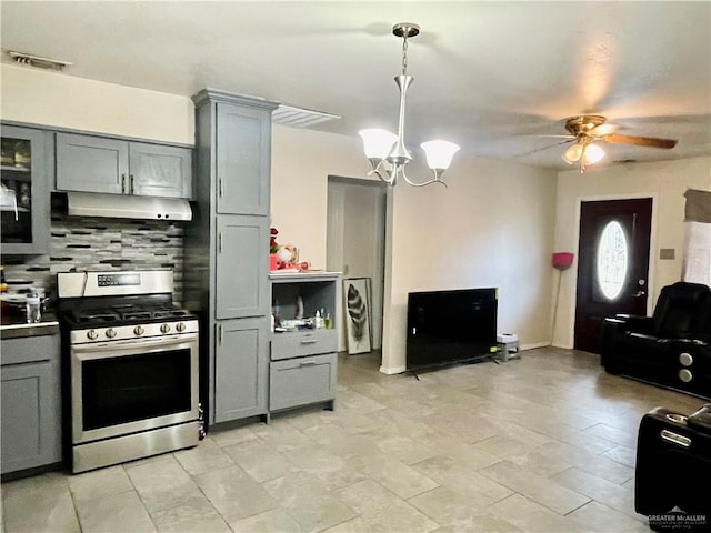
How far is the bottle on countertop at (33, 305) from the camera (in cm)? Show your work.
Opposite edges: (33, 290), (33, 323)
Actual size: about 19.5 cm
Size in the image = 323 - 290 = 33 px
Focal length: about 490 px
Depth = focal length * actual size / size in the image = 490 * 19.5 / 33 = 289.5 cm
